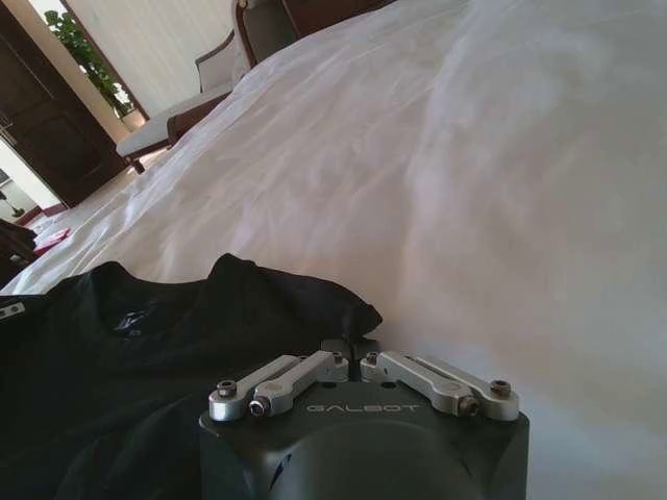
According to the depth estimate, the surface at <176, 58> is 12ft from the camera.
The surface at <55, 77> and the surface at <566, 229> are 17ft apart.
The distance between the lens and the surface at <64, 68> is 14ft.
